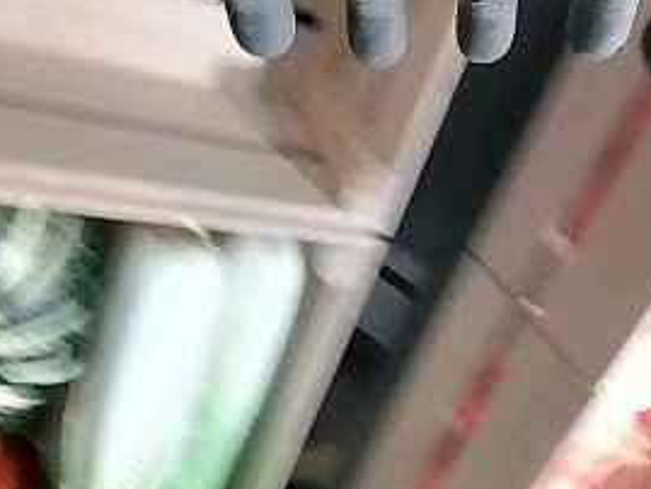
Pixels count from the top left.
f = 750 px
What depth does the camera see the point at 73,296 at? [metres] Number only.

0.491

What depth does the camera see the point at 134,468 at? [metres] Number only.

0.559

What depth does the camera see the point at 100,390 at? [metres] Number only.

0.523

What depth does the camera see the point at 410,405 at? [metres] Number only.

0.532

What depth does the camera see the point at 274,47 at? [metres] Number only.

0.178

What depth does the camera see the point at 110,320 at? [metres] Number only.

0.505

